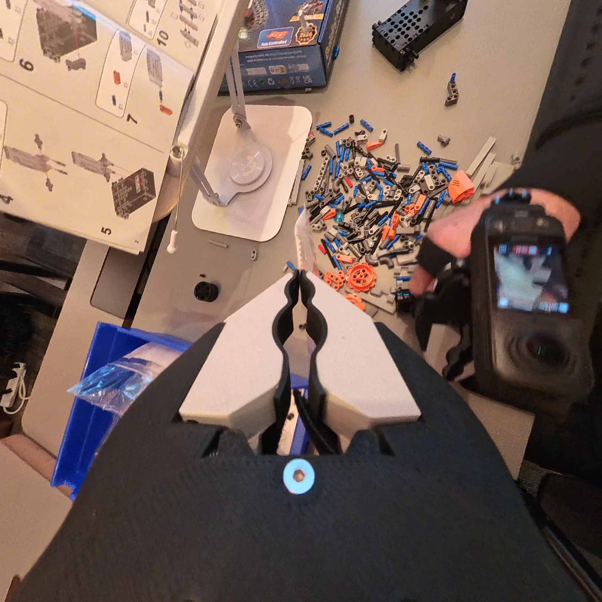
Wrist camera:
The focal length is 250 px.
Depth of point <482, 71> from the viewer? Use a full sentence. Point <482, 71> sits 13.3 in from the camera.
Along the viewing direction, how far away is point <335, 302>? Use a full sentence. The distance from the camera to point <335, 302> comes out to 4.2 in.
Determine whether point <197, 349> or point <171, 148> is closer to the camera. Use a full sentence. Of point <197, 349> and point <171, 148>, the shallower in depth is point <197, 349>.
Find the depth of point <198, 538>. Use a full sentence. Judging by eye, point <198, 538> is 1.6 in from the camera.
